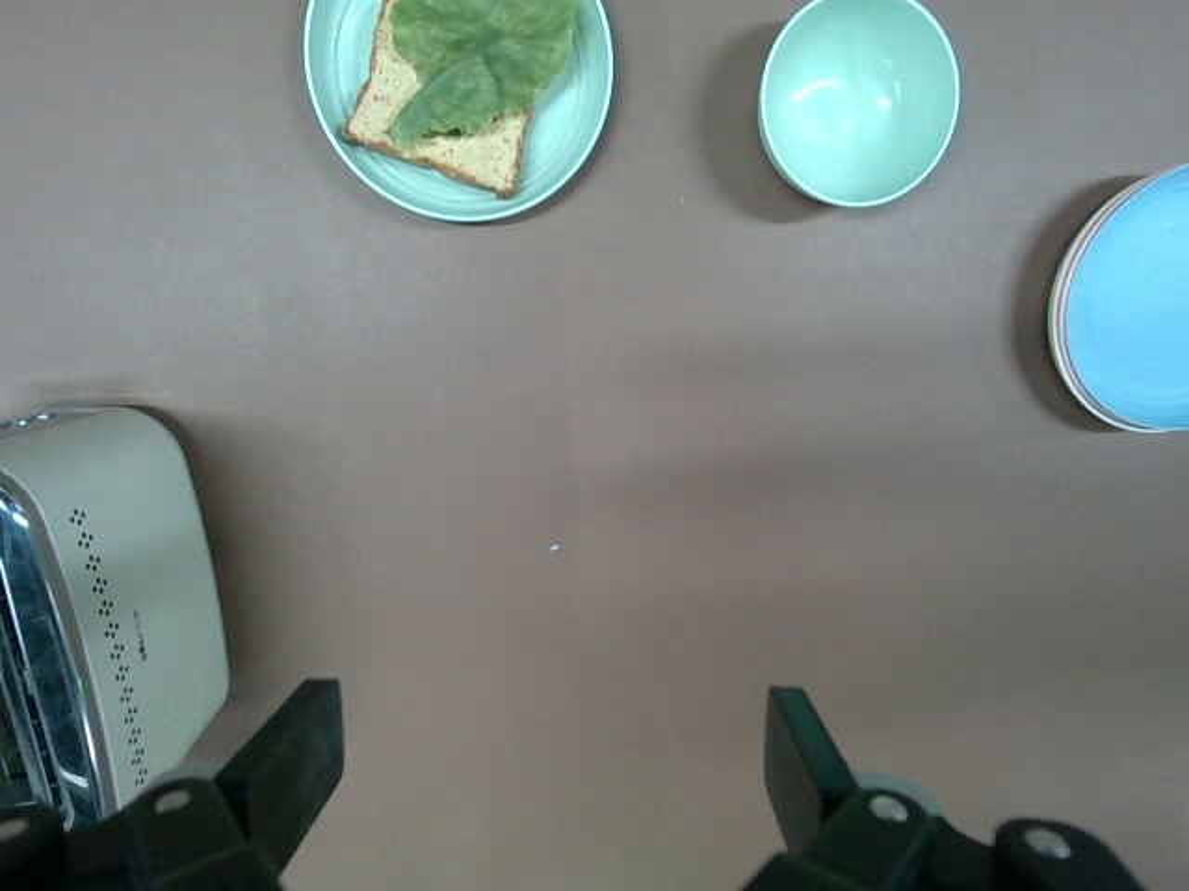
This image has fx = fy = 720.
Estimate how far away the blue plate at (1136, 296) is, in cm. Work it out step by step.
Physical size ≈ 17.5 cm
Edge pixels: (1118, 193), (1118, 427)
Size in the image = 427 - 193 = 234 px
Distance = focal length * physical size / size in the image = 720 * 17.5 / 234 = 53.8 cm
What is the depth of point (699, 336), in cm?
53.7
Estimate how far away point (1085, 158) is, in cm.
53.8
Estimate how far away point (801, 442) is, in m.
0.561
